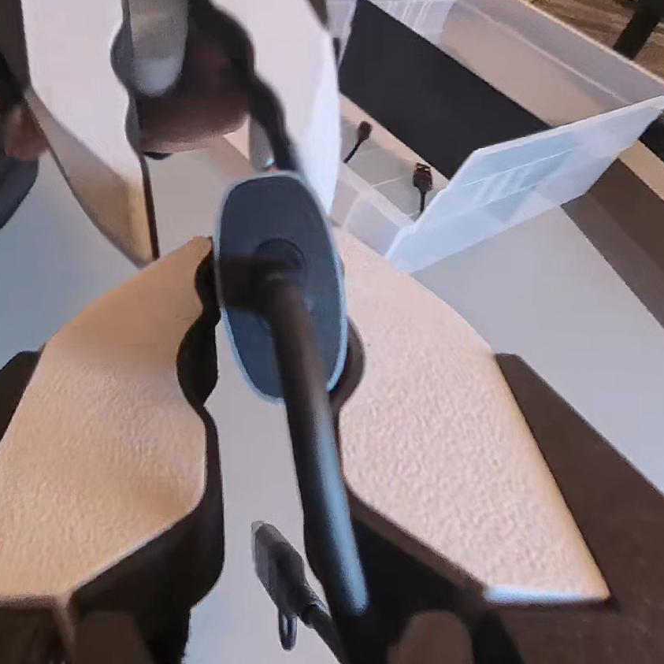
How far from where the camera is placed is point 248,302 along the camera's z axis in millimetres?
77

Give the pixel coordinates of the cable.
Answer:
[321, 471]

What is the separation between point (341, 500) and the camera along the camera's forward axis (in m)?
0.073

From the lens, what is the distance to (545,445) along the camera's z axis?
3.29 inches

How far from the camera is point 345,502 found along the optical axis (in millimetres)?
73

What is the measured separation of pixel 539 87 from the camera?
53.8cm

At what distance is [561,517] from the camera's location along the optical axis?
2.96 inches

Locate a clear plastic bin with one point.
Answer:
[498, 119]

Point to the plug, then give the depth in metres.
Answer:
(280,577), 0.214 metres

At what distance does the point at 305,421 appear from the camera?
6.5cm

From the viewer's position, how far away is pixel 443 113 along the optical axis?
455mm
